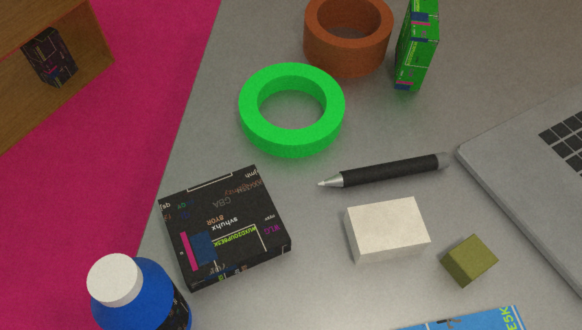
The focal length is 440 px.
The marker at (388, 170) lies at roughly 43.8 centimeters from the camera.
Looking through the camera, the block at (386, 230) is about 39.1 centimeters away.
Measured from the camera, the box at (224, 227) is 39.1 centimeters away.
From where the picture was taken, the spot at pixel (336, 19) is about 56.1 centimeters away.
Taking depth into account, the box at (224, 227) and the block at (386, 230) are 14.5 centimeters apart.
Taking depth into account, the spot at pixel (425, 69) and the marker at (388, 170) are 13.1 centimeters apart.
